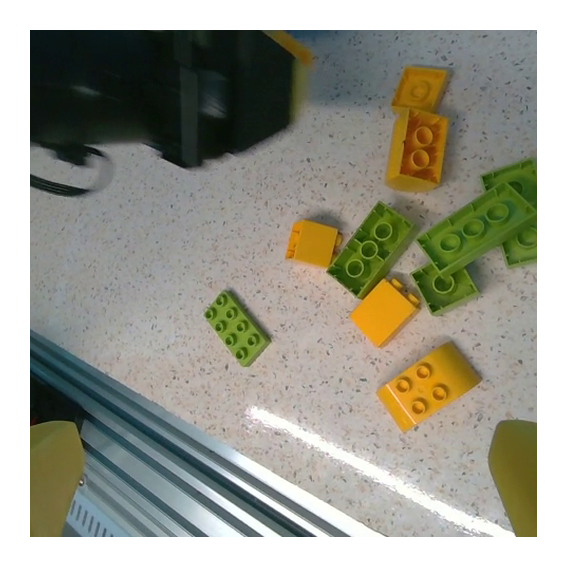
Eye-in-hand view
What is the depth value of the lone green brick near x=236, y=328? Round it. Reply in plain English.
Around 35 cm.
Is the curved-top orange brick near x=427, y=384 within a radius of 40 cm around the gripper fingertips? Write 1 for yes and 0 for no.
1
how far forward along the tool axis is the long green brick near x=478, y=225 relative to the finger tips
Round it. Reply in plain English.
About 18 cm, forward only.
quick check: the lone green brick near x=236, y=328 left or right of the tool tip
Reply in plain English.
Left!
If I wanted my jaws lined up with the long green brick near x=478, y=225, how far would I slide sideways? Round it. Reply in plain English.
Best guess: 12 cm right.
